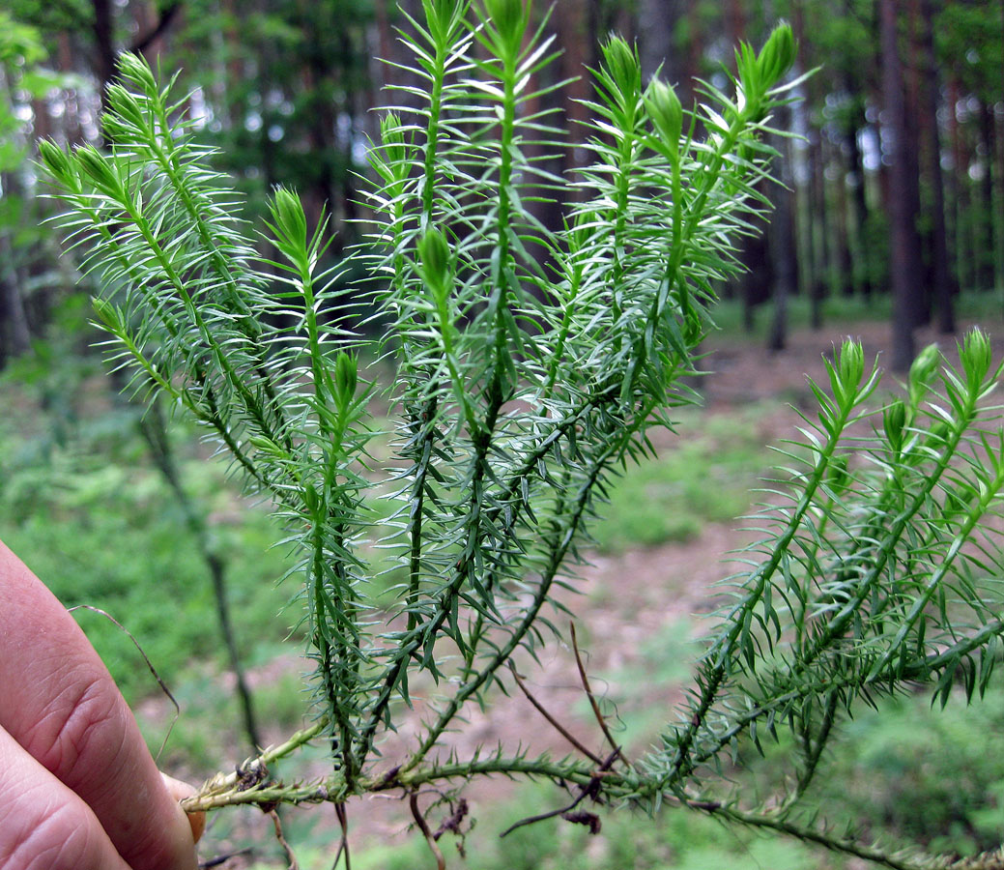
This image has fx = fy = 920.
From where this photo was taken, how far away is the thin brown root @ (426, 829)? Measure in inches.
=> 4.7
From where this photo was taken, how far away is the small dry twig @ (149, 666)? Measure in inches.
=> 4.9
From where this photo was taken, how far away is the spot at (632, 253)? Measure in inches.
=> 4.2
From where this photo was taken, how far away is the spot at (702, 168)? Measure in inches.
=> 4.1
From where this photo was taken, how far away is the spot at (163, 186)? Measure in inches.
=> 4.4
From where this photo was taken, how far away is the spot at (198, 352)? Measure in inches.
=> 4.4
